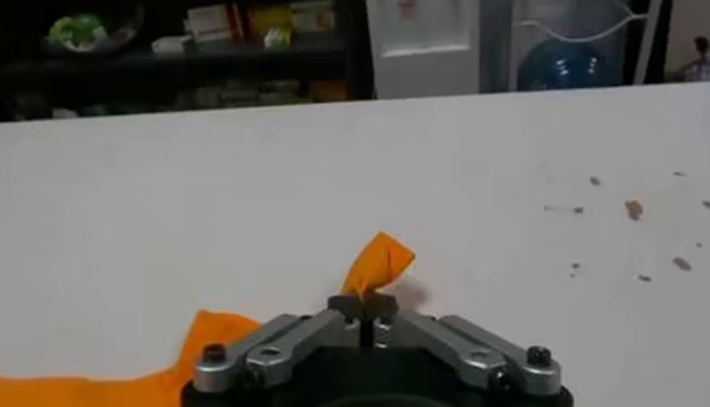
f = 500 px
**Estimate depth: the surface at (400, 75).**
1.42 metres

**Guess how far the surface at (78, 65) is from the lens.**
1.68 metres

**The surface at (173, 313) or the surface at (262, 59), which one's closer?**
the surface at (173, 313)

